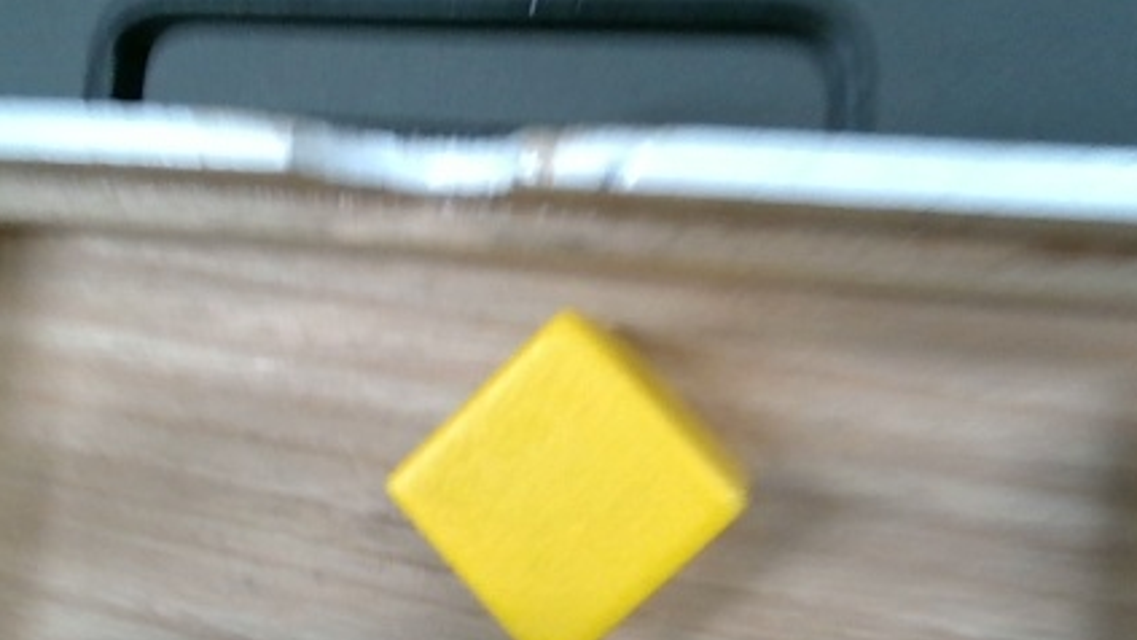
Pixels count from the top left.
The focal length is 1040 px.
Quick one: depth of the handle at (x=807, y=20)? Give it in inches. 7.9 in
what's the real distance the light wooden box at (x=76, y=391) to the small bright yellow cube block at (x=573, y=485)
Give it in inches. 5.5 in
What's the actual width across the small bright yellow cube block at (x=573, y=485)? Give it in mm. 51 mm
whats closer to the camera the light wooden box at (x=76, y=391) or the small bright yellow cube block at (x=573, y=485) the small bright yellow cube block
